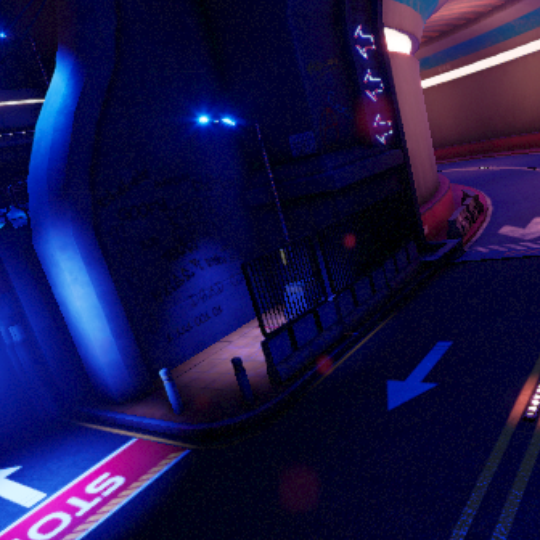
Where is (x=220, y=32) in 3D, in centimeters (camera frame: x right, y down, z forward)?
(-132, -703, 1608)

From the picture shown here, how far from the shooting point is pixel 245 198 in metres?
16.7

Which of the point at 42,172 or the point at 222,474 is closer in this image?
the point at 222,474

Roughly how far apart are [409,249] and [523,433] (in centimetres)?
952

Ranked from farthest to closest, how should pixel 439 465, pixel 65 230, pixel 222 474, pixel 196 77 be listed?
pixel 196 77 > pixel 65 230 > pixel 222 474 > pixel 439 465

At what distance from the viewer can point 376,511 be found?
6.92 metres

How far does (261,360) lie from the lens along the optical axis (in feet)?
43.2

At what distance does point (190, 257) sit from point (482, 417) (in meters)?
9.51

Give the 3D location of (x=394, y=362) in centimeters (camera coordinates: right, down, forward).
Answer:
(286, 210, 1123)

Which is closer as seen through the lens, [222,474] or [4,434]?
[222,474]

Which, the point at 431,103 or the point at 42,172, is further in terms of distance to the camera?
the point at 431,103

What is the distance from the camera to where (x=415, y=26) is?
22777 millimetres

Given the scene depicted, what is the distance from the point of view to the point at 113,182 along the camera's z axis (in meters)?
13.7

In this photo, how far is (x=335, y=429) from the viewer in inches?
366

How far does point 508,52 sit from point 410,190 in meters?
33.3

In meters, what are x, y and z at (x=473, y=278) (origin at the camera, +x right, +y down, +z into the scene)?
(6.30, 0.29, 15.08)

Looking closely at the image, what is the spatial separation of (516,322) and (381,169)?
7014 mm

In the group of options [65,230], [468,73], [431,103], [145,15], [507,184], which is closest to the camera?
[65,230]

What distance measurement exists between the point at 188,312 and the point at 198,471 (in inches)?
244

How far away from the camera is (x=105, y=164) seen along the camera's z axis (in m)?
13.5

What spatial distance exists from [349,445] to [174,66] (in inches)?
460

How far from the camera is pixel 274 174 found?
16.3m

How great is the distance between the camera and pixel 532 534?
568 cm
